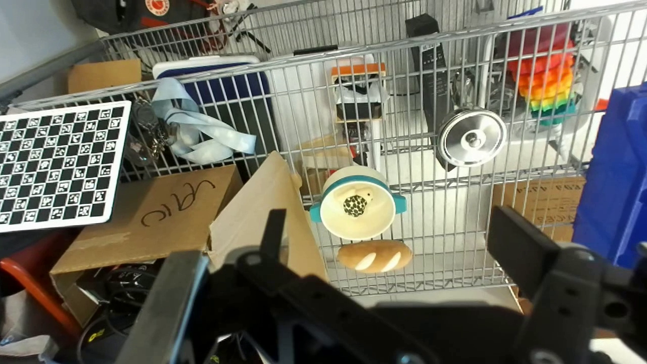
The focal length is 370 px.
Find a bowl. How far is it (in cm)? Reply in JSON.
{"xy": [357, 229], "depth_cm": 68.7}
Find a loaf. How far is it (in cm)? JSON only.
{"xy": [374, 255], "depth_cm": 74.6}
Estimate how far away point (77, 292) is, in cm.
55.5
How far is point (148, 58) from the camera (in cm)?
119.9
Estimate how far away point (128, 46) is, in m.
1.171
